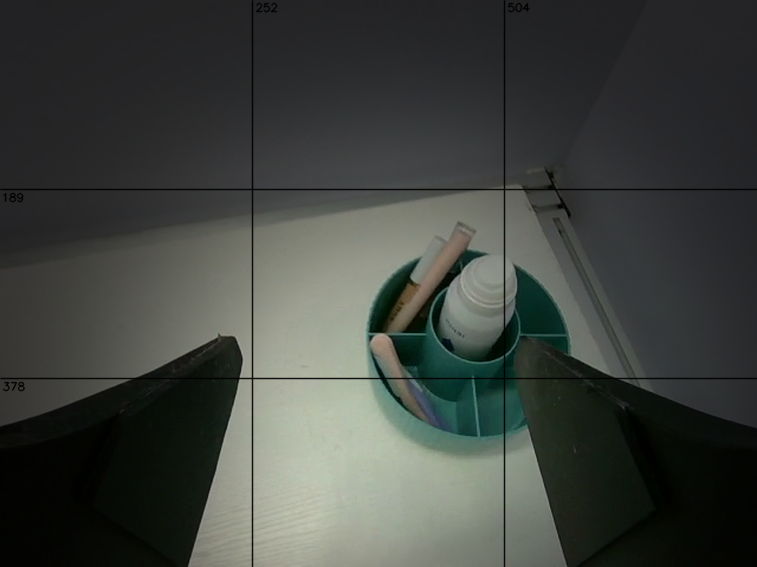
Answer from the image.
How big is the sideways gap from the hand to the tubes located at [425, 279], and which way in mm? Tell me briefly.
Something like 38 mm to the right.
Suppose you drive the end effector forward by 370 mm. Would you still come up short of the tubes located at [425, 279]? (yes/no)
No.
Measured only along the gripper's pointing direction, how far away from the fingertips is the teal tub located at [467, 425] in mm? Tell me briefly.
Estimated 60 mm.
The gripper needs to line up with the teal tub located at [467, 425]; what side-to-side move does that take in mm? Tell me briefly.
It comes to 67 mm to the right.
